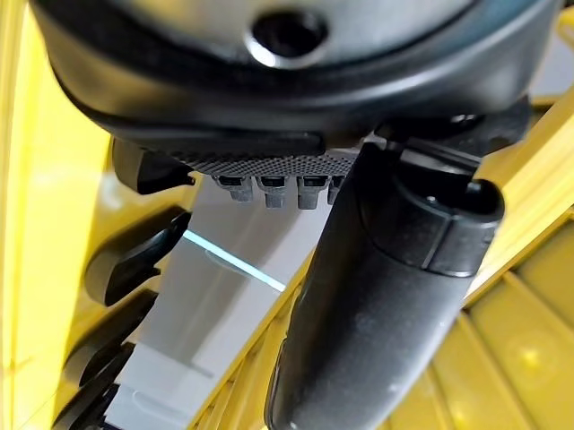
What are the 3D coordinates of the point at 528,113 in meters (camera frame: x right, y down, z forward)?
(0.043, -0.022, 0.051)

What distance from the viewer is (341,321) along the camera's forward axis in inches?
2.60

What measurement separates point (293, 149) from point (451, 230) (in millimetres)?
38

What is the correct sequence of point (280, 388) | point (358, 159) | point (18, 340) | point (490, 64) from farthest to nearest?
1. point (18, 340)
2. point (280, 388)
3. point (358, 159)
4. point (490, 64)

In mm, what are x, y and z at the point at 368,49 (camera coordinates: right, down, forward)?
(10, -27, 42)

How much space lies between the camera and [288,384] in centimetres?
8.2

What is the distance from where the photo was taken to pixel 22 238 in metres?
0.304

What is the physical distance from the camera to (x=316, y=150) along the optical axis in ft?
0.210

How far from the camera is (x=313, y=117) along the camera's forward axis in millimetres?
51

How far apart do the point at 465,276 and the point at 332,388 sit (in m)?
0.045

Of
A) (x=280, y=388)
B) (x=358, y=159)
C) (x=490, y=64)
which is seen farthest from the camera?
(x=280, y=388)

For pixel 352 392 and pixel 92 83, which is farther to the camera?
pixel 352 392

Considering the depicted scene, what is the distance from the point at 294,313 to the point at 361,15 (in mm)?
73

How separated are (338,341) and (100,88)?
73 mm

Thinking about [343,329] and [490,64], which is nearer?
[490,64]

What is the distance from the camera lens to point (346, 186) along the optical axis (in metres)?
0.065

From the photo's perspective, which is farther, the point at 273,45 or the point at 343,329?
the point at 343,329

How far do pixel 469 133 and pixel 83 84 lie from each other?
7.3 centimetres

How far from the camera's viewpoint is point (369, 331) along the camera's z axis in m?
0.065

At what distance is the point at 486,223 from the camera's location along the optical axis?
0.174ft

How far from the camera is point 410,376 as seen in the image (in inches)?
2.71

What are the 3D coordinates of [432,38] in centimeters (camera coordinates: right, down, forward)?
(1.9, -2.8, 4.0)
